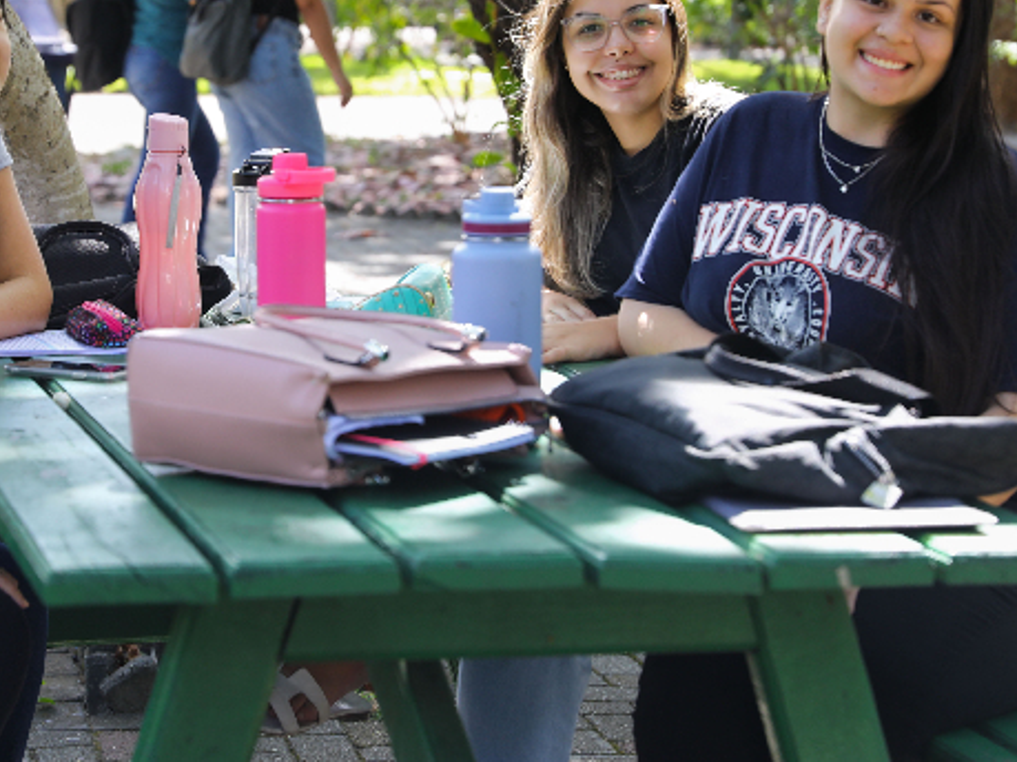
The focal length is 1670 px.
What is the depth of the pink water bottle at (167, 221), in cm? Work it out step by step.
Edges: (167, 113), (167, 328)
True size ≈ 36.3 cm
Size in the image = 328 - 113 = 215 px
Distance from the camera = focal length · true size / size in the image = 1670 · 36.3 / 215 = 282.0 cm
